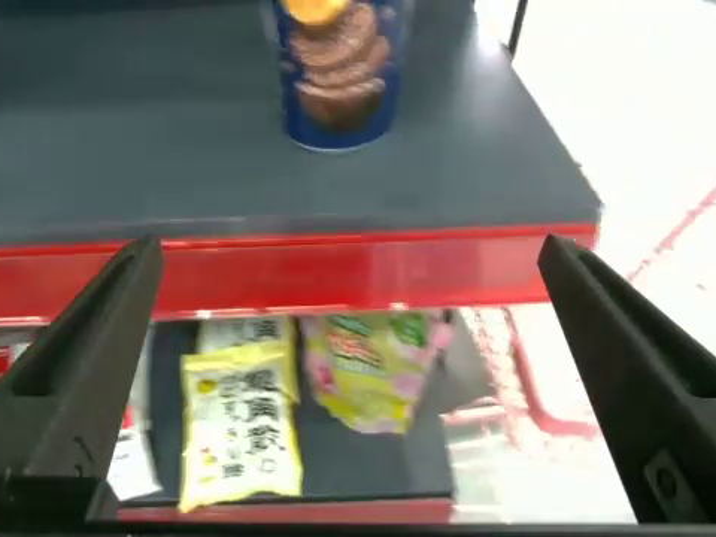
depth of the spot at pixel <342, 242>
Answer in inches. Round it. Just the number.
9

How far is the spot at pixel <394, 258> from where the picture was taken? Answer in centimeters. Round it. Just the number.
22

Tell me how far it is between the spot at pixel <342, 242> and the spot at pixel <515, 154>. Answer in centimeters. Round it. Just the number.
10

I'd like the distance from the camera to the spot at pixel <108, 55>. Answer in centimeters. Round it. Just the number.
33

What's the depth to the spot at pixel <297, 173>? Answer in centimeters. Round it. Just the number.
25

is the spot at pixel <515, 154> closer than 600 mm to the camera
Yes

